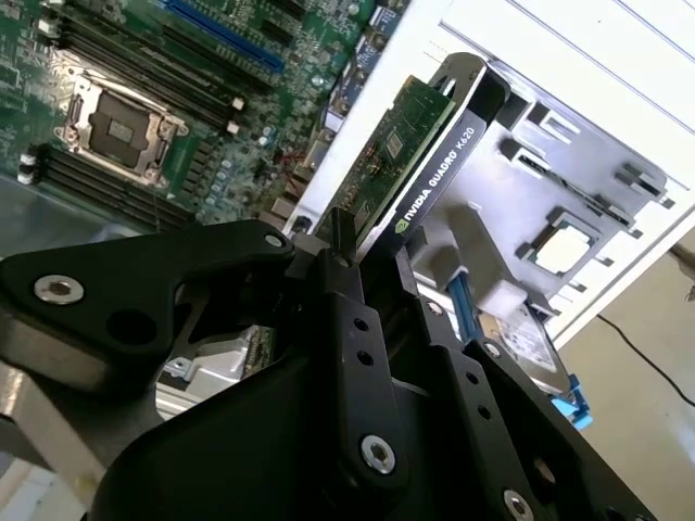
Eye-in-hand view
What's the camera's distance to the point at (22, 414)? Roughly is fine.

6 centimeters.

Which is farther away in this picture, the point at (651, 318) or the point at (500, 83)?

The point at (651, 318).

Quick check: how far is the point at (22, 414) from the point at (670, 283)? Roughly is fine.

188 centimeters.

